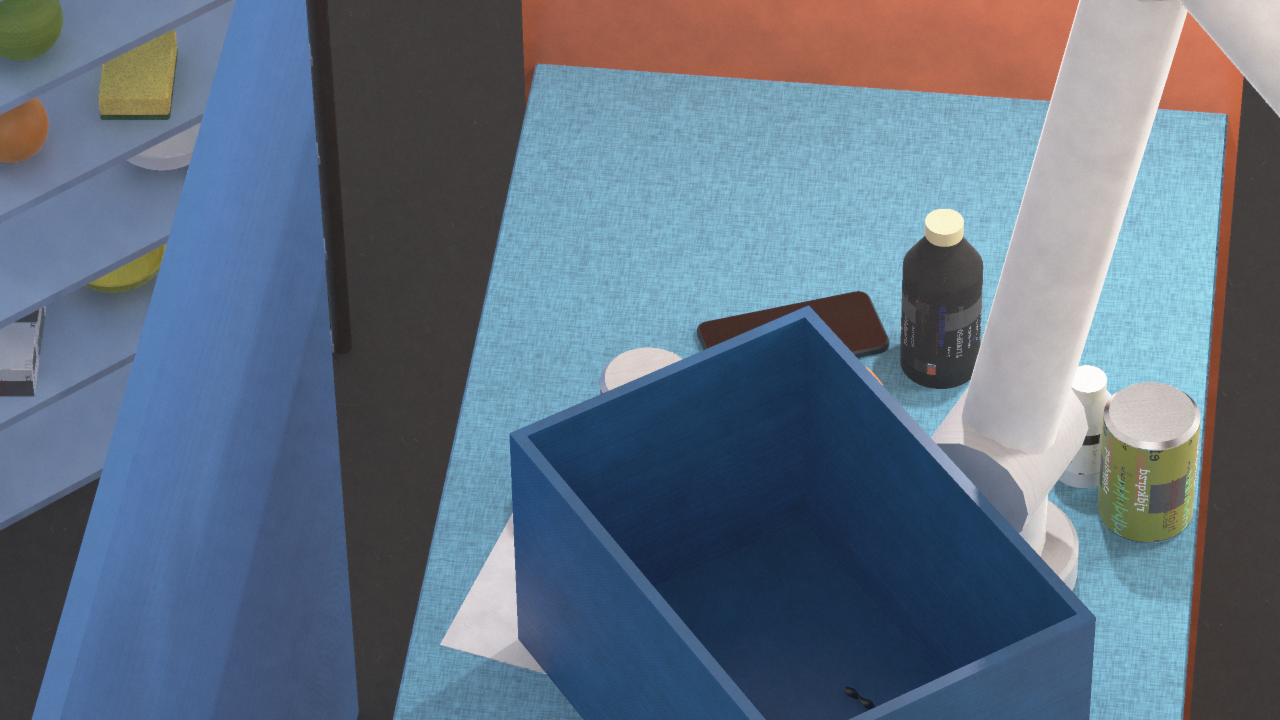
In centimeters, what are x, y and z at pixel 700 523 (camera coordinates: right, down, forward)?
(4.6, 12.5, 410.8)

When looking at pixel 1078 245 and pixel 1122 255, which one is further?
pixel 1122 255

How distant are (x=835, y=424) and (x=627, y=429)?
6.55 inches

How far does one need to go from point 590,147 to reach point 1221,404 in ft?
3.97

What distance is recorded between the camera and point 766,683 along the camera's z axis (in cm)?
405.0

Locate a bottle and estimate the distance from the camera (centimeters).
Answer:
(941,304), 422.0 centimeters

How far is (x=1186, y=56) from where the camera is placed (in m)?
4.48

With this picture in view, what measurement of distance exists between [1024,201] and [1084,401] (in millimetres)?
354

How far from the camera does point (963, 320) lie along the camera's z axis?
13.904 ft

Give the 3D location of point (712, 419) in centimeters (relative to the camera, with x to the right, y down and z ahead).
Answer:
(5.5, 4.5, 404.0)

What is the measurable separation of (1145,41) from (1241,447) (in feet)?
6.03

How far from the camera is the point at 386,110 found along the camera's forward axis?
19.205 feet

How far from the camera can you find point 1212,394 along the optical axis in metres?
4.75

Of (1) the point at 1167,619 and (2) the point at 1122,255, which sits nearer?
(1) the point at 1167,619

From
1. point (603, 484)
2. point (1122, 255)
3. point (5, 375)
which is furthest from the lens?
point (5, 375)

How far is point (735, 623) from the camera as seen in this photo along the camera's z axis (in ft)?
13.44

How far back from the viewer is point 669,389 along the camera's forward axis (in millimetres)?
3991

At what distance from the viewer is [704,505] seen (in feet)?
13.44
